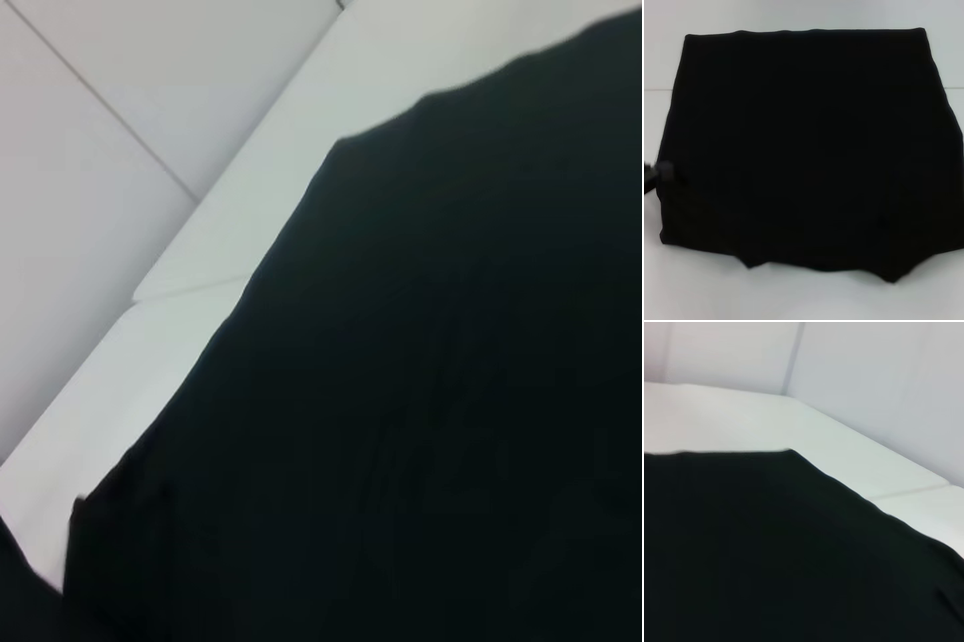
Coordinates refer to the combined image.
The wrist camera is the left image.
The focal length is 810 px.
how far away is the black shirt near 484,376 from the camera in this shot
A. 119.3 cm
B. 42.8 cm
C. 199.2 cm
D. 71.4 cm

B

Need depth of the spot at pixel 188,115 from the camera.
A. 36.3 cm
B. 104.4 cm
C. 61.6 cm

B

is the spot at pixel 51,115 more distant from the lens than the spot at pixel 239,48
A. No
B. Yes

A

